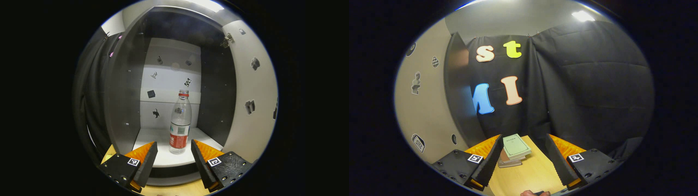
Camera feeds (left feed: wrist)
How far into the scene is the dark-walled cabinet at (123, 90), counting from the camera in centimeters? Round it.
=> 20
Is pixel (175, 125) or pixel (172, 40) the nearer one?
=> pixel (175, 125)
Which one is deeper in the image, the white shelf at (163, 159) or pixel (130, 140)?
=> pixel (130, 140)
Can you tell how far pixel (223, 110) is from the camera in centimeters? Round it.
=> 31
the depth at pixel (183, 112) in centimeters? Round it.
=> 22
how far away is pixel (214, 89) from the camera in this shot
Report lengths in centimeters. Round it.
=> 38
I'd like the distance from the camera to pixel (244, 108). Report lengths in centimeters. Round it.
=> 20
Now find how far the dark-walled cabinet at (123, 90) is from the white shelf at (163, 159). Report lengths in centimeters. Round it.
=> 25
